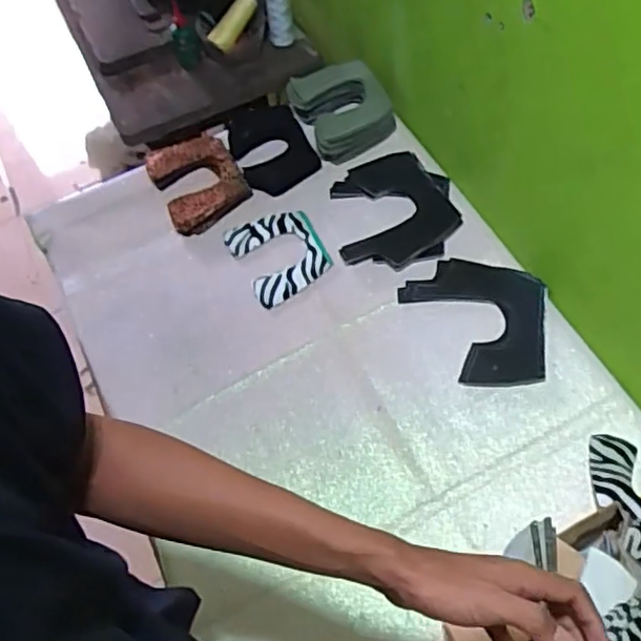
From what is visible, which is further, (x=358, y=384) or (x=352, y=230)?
(x=352, y=230)

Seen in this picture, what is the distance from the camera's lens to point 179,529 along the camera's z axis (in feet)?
1.549

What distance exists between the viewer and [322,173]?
40.03 inches

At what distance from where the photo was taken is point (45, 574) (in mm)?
296

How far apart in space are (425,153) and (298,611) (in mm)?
684

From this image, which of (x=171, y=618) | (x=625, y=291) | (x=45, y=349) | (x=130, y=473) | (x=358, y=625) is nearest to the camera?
(x=45, y=349)

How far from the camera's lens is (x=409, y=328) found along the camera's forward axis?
0.886 meters

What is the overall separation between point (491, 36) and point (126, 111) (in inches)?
25.55

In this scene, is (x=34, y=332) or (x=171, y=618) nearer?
(x=34, y=332)

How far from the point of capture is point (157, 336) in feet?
2.942

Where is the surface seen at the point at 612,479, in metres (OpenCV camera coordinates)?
(0.327, 0.179, 0.729)

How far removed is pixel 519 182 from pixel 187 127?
557 millimetres

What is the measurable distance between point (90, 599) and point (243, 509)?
12.8 centimetres

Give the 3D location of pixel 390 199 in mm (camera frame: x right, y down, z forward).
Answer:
(106, -185, 989)

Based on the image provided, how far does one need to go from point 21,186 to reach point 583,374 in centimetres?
170.9

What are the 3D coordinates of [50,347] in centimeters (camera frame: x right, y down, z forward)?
(-17.3, 1.7, 41.6)

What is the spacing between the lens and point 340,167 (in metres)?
1.011

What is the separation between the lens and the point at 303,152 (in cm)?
103.3

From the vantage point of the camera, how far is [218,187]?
3.223 feet

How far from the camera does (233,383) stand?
0.863 m

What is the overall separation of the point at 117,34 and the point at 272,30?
0.933 feet

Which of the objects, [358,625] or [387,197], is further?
[387,197]

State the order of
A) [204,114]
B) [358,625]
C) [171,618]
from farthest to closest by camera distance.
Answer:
[204,114] → [358,625] → [171,618]
